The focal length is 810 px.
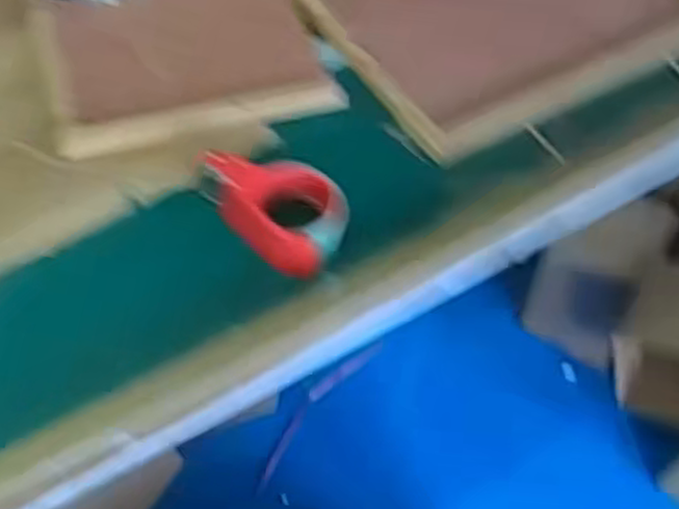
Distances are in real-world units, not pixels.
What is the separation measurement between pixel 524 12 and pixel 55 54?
0.62 metres

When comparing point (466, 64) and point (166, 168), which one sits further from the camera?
point (466, 64)

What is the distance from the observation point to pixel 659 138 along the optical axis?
2.880 ft

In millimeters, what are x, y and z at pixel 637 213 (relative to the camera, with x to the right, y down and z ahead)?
(450, -64, 1266)

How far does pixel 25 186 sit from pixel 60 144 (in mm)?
57

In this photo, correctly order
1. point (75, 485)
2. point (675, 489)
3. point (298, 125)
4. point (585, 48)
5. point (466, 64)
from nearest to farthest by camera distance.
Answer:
point (75, 485) → point (298, 125) → point (585, 48) → point (466, 64) → point (675, 489)

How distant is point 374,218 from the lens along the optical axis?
0.89m

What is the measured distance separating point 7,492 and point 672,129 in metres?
0.73

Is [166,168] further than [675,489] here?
No

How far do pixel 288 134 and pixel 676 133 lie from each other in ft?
1.37

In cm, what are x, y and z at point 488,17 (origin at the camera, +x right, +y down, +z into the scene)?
(20.6, -33.0, 112.9)

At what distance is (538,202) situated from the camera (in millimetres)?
820

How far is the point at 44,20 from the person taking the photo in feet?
2.86

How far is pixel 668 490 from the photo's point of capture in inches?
59.34

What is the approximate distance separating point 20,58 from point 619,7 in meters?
0.71

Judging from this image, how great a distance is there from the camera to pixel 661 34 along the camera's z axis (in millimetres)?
979

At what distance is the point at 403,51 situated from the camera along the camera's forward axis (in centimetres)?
119.4

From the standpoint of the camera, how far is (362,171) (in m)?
0.89

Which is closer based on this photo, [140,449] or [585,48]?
[140,449]

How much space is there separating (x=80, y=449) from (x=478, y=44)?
788mm

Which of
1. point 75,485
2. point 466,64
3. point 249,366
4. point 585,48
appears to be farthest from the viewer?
point 466,64

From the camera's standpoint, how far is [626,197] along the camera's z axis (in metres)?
0.89

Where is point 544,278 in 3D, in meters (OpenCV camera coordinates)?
(0.347, 0.040, 1.416)
